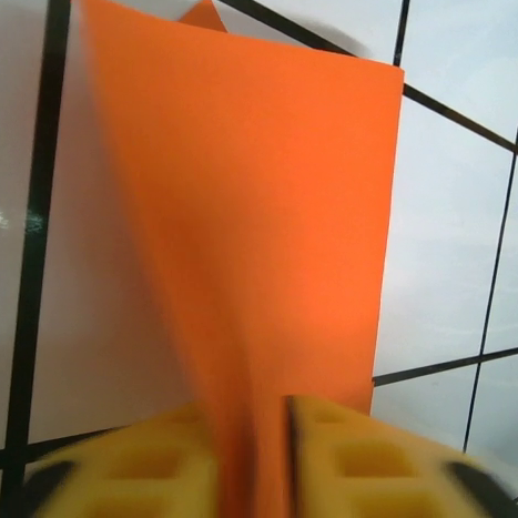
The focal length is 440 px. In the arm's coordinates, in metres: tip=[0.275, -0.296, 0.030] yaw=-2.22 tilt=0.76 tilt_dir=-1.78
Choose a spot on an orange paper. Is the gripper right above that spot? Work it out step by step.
Orange paper: at (268, 230)
Spot straight below the gripper: (216, 387)
Offset right in the image ≈ 0.016 m
Offset up in the image ≈ 0.037 m
Image right, in the arm's axes = (cos(yaw), sin(yaw)) = (cos(-2.22), sin(-2.22)) = (-0.605, -0.797)
Image up, in the arm's axes = (-sin(yaw), cos(yaw)) = (0.797, -0.605)
Move = offset right × image right + offset up × image up = 0.016 × (-0.605, -0.797) + 0.037 × (0.797, -0.605) = (0.020, -0.035) m
Target = tip + move = (0.275, -0.296) + (0.020, -0.035) = (0.295, -0.331) m
Length of the move = √(0.020² + (-0.035)²) = 0.040 m
Lined up (within 0.02 m)? 0.040 ≥ 0.02, so no
